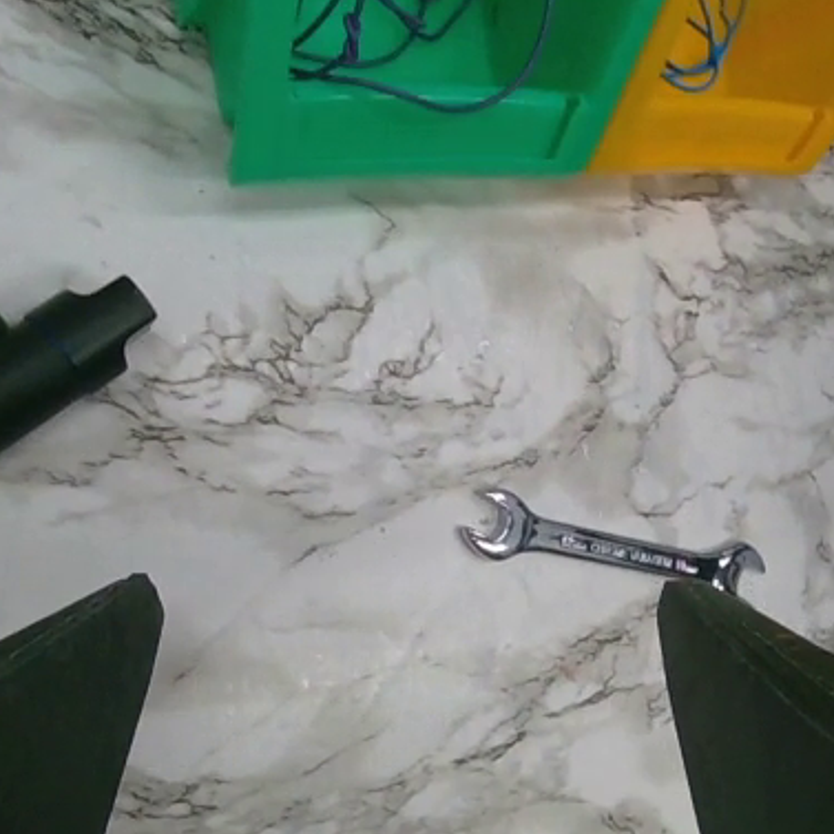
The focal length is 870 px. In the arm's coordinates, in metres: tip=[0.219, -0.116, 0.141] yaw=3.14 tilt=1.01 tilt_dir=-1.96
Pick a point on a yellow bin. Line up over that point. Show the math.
Yellow bin: at (830, 18)
Going straight down, the gripper lands at: (212, 569)
Gap right in the picture ≈ 0.202 m
Gap up in the picture ≈ 0.193 m
Picture right, in the arm's axes = (cos(yaw), sin(yaw)) = (cos(3.14), sin(3.14)) = (-1.000, 0.002)
Picture up, in the arm's axes = (-sin(yaw), cos(yaw)) = (-0.002, -1.000)
Move = gap right × picture right + gap up × picture up = 0.202 × (-1.000, 0.002) + 0.193 × (-0.002, -1.000) = (-0.202, -0.193) m
Target = tip + move = (0.219, -0.116) + (-0.202, -0.193) = (0.017, -0.309) m
Length of the move = √((-0.202)² + (-0.193)²) = 0.279 m
Lined up to begin with (within 0.02 m)? 0.279 ≥ 0.02, so no
